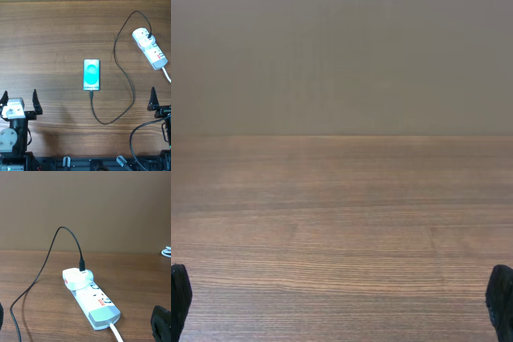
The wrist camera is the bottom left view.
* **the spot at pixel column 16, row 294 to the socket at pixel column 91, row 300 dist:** 19.6 cm.
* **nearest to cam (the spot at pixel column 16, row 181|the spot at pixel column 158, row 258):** The spot at pixel column 16, row 181.
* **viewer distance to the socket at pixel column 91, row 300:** 34.5 cm.
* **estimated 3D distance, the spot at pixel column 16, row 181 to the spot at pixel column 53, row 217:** 18.0 cm.
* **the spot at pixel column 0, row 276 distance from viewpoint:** 46.4 cm.
